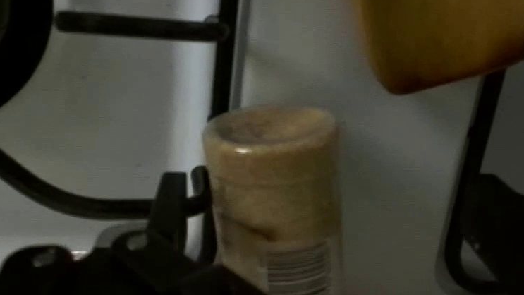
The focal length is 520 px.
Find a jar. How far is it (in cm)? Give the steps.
Location: (273, 190)
Edge pixels: (212, 209), (340, 205)
Size in pixels = √((340 - 212)² + (209 - 205)²) = 128 px
Actual size ≈ 4.1 cm
Distance from the camera = focal length · actual size / size in pixels = 520 · 4.1 / 128 = 16.7 cm
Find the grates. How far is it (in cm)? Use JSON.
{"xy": [138, 26], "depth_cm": 14.8}
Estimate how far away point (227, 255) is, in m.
0.17
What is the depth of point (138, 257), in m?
0.11
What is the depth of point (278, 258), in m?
0.16
